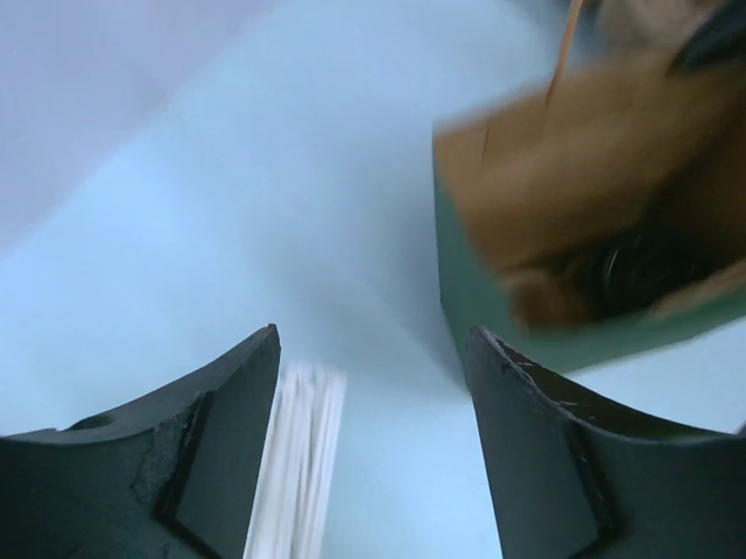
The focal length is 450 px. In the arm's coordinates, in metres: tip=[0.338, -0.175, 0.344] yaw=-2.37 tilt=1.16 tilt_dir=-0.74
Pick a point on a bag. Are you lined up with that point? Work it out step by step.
Bag: pixel (627, 144)
Where the gripper would land, going straight down: (421, 382)
Gap right in the image ≈ 0.149 m
Gap up in the image ≈ 0.139 m
Image right, in the arm's axes = (cos(yaw), sin(yaw)) = (cos(-2.37), sin(-2.37)) = (-0.717, -0.697)
Image up, in the arm's axes = (-sin(yaw), cos(yaw)) = (0.697, -0.717)
Move = gap right × image right + gap up × image up = 0.149 × (-0.717, -0.697) + 0.139 × (0.697, -0.717) = (-0.010, -0.204) m
Goal = tip + move = (0.338, -0.175) + (-0.010, -0.204) = (0.328, -0.379) m
Length of the move = √((-0.010)² + (-0.204)²) = 0.204 m
Lined up (within 0.02 m)? 0.204 ≥ 0.02, so no
